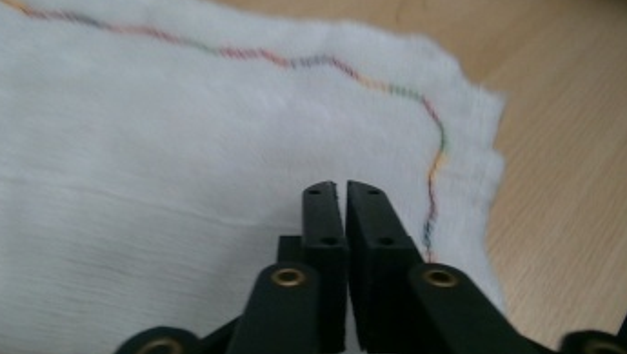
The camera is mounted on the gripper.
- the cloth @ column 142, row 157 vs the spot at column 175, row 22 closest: cloth @ column 142, row 157
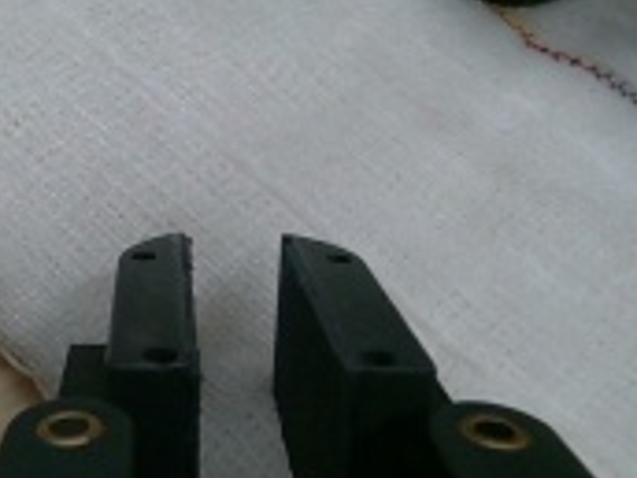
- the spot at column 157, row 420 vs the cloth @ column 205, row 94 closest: spot at column 157, row 420
